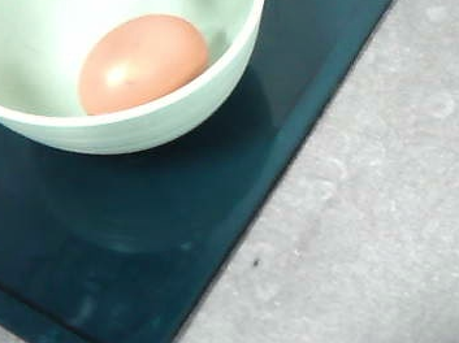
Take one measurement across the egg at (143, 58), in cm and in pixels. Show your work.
Actual span ≈ 5.6 cm
Opposite edges: (79, 83), (202, 37)
Span in the image = sqrt((202 - 79)^2 + (83 - 37)^2) = 131 px
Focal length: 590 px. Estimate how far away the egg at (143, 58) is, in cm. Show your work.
Depth = focal length * actual span / span in the image = 590 * 5.6 / 131 = 25.2 cm
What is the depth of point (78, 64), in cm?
27.8
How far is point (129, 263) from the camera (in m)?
0.246
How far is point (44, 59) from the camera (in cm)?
27.0
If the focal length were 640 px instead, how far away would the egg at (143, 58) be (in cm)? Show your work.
Depth = focal length * actual span / span in the image = 640 * 5.6 / 131 = 27.4 cm
